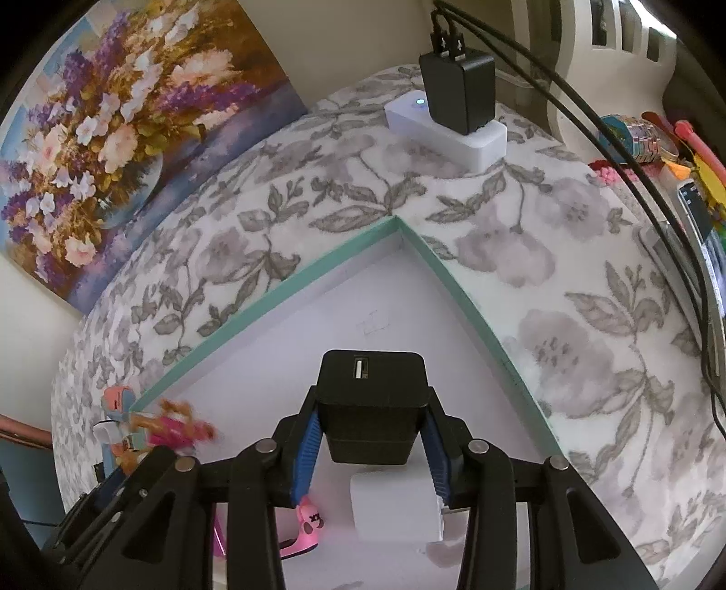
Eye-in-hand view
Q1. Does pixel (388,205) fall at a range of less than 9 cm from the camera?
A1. Nope

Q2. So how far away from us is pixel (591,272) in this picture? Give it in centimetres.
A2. I'd estimate 14.0 cm.

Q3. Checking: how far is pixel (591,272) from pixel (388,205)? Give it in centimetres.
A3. Around 15.8 cm.

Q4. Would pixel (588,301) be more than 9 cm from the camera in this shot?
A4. Yep

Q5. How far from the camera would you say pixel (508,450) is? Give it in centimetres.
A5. About 12.4 cm from the camera.

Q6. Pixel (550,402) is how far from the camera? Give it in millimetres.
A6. I'd estimate 127 mm.

